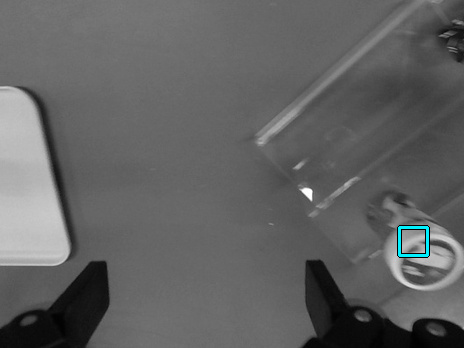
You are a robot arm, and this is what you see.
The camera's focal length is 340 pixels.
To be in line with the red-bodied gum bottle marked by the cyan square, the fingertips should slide 15.4 cm right.
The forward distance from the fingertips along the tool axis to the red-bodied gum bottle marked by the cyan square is 10.5 cm.
